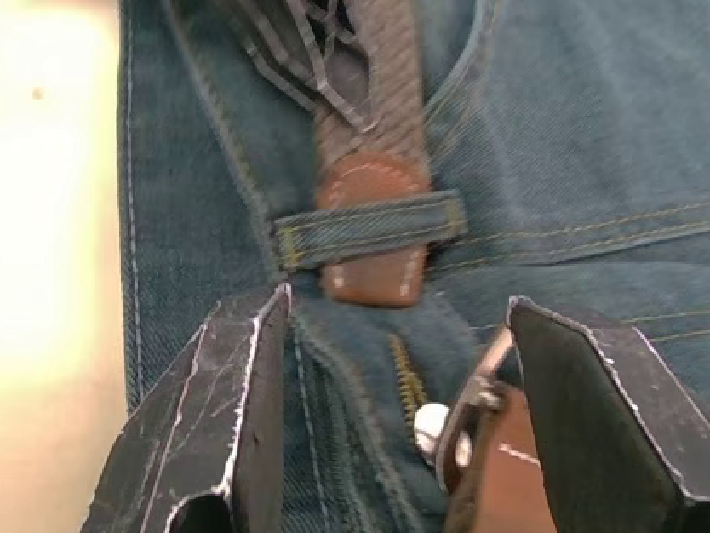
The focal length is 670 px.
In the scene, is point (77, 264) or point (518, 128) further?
point (518, 128)

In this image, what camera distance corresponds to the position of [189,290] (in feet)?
0.526

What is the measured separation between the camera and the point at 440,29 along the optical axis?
0.213m

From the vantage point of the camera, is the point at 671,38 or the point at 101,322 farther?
the point at 671,38

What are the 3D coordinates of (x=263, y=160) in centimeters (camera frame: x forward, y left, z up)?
(17.5, 2.4, 2.8)

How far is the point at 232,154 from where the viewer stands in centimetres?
17.6

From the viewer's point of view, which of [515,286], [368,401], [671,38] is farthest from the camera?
[671,38]

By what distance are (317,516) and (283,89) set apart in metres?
0.108

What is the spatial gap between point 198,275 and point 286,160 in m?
0.039

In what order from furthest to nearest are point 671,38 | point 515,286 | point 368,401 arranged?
point 671,38, point 515,286, point 368,401

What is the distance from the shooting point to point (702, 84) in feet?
0.789

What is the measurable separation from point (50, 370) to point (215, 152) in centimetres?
6.7

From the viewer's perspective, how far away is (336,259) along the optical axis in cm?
16.6

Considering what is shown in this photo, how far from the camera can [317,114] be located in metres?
0.177

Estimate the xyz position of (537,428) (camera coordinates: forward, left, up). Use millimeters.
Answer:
(96, -26, -23)

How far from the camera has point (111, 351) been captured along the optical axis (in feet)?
0.519

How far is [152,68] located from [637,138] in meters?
0.157

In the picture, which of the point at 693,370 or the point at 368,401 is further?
the point at 693,370

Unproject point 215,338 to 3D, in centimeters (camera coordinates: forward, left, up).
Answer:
(7.7, 1.6, -0.8)

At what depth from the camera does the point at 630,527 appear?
6.8 centimetres

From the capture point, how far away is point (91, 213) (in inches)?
6.69

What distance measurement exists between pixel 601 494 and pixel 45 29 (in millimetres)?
186

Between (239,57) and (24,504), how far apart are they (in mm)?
121
